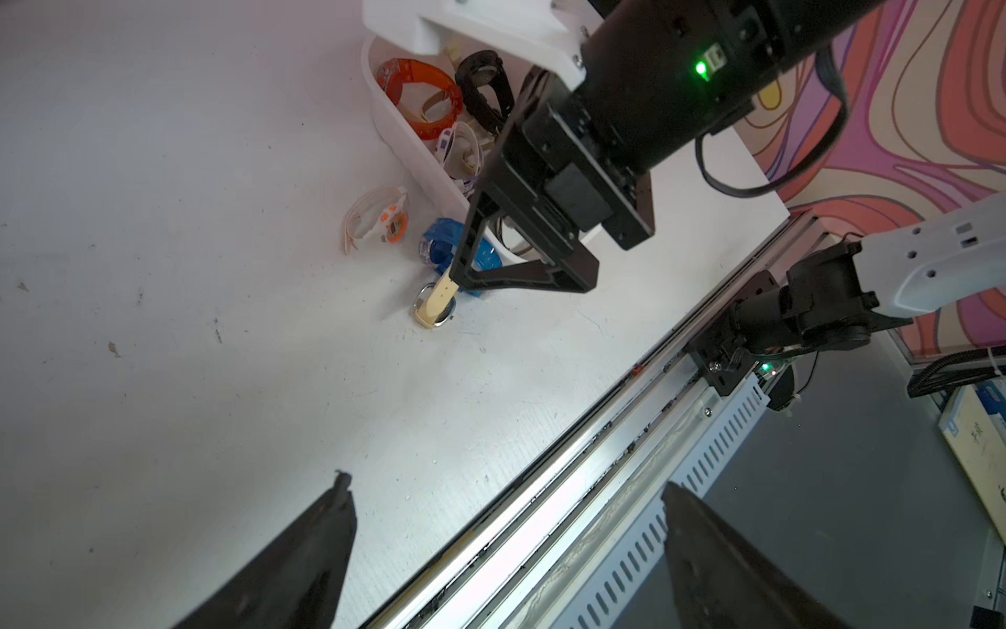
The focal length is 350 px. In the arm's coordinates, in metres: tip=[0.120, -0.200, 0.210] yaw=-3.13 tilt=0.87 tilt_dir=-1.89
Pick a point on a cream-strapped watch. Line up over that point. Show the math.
Cream-strapped watch: pixel (435, 304)
Spot straight below the gripper: (410, 465)
Offset right in the image ≈ 0.002 m
Offset up in the image ≈ 0.108 m
Image right, in the arm's axes = (cos(yaw), sin(yaw)) = (cos(-3.13), sin(-3.13)) = (-1.000, -0.012)
Image up, in the arm's axes = (-sin(yaw), cos(yaw)) = (0.012, -1.000)
Move = offset right × image right + offset up × image up = 0.002 × (-1.000, -0.012) + 0.108 × (0.012, -1.000) = (-0.001, -0.108) m
Target = tip + move = (0.120, -0.200) + (-0.001, -0.108) = (0.119, -0.308) m
Distance to move = √((-0.001)² + (-0.108)²) = 0.108 m
Lined up before moving (within 0.02 m)? 0.108 ≥ 0.02, so no
